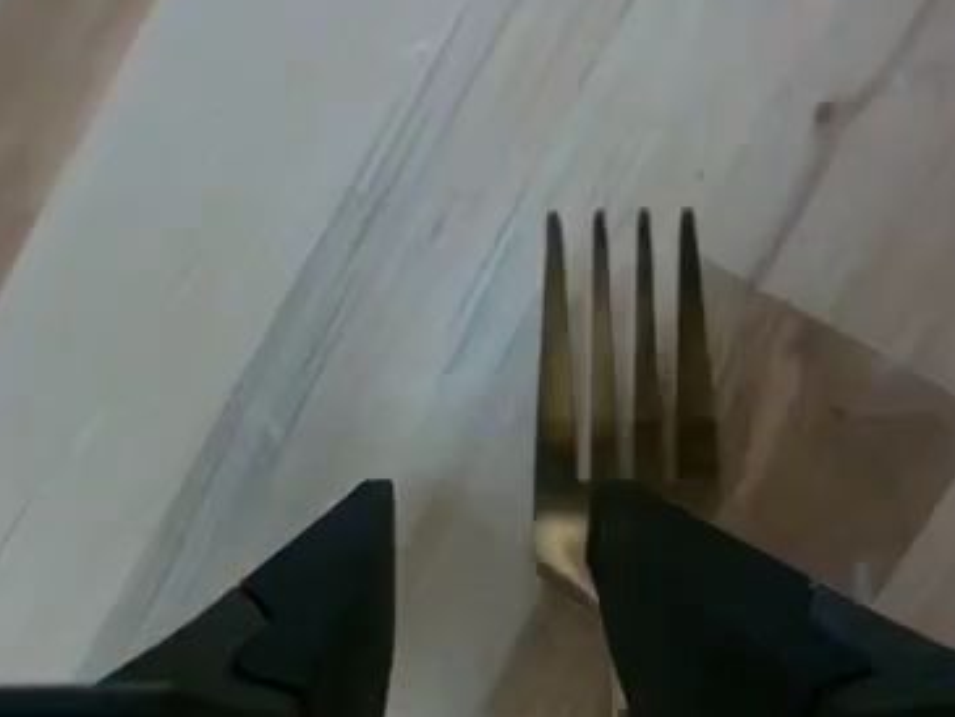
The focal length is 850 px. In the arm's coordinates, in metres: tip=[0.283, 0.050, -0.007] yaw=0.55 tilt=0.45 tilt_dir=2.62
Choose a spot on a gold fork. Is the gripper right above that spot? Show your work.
Gold fork: pixel (563, 474)
Spot straight below the gripper: (504, 514)
Offset right in the picture ≈ 0.008 m
Offset up in the picture ≈ 0.006 m
Picture right, in the arm's axes = (cos(yaw), sin(yaw)) = (cos(0.55), sin(0.55)) = (0.853, 0.523)
Picture up, in the arm's axes = (-sin(yaw), cos(yaw)) = (-0.523, 0.853)
Move = offset right × picture right + offset up × picture up = 0.008 × (0.853, 0.523) + 0.006 × (-0.523, 0.853) = (0.004, 0.009) m
Target = tip + move = (0.283, 0.050) + (0.004, 0.009) = (0.287, 0.059) m
Length of the move = √(0.004² + 0.009²) = 0.010 m
Lined up (within 0.02 m)? 0.010 < 0.02, so yes
